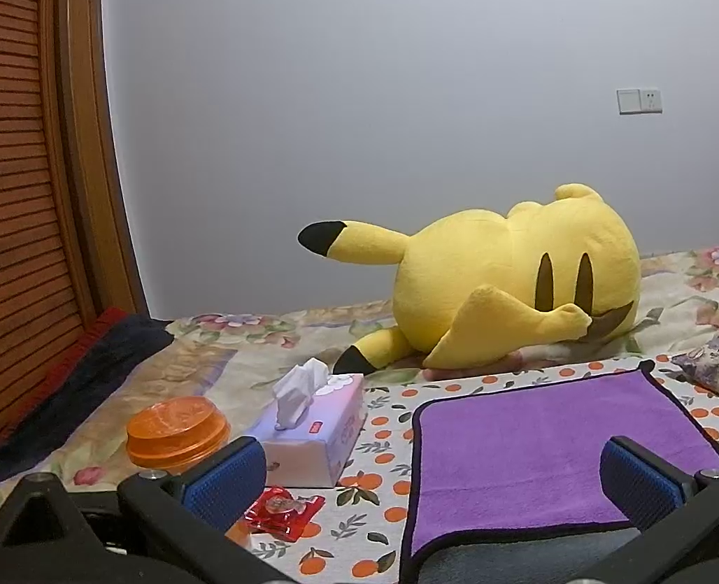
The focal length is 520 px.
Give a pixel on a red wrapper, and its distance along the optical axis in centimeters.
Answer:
(282, 512), 43.1 centimeters

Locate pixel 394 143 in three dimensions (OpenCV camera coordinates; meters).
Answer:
(0.114, -0.520, 1.768)

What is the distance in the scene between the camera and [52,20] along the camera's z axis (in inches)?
32.16

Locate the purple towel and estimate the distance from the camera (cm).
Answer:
(544, 452), 46.4 cm

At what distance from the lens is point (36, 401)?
2.335 feet

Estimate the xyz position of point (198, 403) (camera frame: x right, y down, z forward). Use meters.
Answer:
(-0.128, 0.085, 0.389)

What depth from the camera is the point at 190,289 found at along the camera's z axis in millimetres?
2022

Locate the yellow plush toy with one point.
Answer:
[502, 285]

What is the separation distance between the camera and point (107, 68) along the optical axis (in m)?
1.843

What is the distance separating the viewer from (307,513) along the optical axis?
439 mm

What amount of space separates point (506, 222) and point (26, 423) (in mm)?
806

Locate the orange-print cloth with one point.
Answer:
[376, 466]

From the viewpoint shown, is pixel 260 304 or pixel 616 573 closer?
pixel 616 573

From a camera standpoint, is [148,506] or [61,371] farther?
[61,371]

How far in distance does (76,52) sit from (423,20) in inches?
51.71

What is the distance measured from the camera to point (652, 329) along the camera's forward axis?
75.1 centimetres

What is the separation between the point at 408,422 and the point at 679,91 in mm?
1711

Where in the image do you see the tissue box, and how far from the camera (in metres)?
(313, 431), 0.484 metres

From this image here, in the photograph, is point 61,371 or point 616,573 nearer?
point 616,573

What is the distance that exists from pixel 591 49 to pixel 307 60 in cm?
101.1

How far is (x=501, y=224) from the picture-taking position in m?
0.782

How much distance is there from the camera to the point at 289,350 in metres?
0.966
